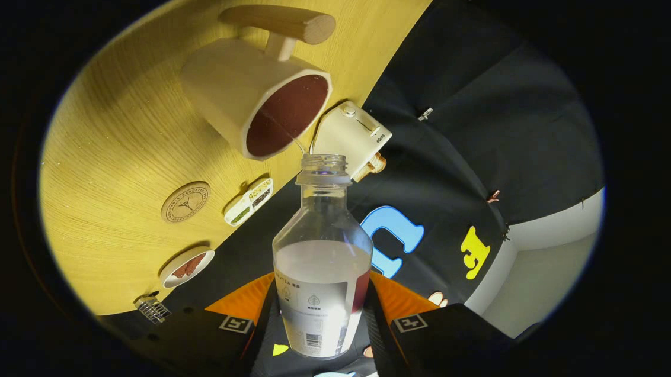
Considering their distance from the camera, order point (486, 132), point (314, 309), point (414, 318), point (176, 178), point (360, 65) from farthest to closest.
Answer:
1. point (486, 132)
2. point (360, 65)
3. point (176, 178)
4. point (314, 309)
5. point (414, 318)

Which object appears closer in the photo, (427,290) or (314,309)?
(314,309)

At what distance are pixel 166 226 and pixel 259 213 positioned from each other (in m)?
0.51

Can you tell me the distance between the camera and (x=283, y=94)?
13.6 centimetres

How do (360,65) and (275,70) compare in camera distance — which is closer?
(275,70)

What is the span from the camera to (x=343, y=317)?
0.302ft

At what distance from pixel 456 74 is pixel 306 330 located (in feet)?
3.47

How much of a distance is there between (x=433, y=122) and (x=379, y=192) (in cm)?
58.4

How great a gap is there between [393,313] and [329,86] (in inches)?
6.60

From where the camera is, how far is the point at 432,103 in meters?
0.84

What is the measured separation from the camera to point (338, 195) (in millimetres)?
104

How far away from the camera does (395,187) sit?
35.26 inches

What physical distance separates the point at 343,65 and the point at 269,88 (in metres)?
0.32

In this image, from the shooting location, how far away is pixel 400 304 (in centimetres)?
8.5

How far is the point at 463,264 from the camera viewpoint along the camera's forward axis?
87.6 centimetres

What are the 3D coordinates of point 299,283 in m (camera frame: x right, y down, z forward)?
(-0.018, 0.057, 0.089)

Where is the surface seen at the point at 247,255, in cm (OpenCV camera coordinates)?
(-32.6, 28.6, 63.2)

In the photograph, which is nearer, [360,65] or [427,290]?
[360,65]

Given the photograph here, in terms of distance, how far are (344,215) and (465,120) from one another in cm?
105.7

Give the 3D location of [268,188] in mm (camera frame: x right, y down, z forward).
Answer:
(-161, 0, 448)

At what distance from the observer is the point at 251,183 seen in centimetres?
38.1

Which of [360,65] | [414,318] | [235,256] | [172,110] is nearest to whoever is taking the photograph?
[414,318]

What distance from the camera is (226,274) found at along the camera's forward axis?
1.920 feet
